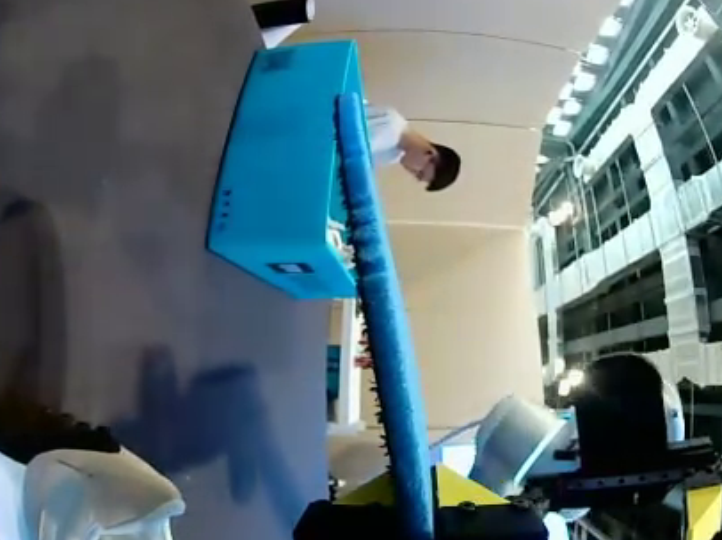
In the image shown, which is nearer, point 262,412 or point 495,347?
point 262,412

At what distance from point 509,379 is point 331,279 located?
6.937ft

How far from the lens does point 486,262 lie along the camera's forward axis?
8.896 ft

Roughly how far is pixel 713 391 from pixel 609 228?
3.389m

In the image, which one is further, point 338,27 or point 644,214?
point 644,214

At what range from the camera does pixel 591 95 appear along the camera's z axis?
5081mm

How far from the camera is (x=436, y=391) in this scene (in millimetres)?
2300

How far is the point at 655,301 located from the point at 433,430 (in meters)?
4.631

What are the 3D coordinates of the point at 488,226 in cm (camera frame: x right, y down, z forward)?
(100.0, -36.5, 287.5)

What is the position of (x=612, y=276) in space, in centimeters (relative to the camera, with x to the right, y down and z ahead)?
(412.6, -1.1, 523.5)

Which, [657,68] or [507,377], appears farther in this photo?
[657,68]

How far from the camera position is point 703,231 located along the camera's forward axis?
3490 mm

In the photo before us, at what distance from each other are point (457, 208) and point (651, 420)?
8.994 feet

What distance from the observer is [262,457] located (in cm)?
52.2

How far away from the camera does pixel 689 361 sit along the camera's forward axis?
3.330m

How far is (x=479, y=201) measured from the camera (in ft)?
8.936

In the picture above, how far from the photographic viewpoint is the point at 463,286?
8.648 feet
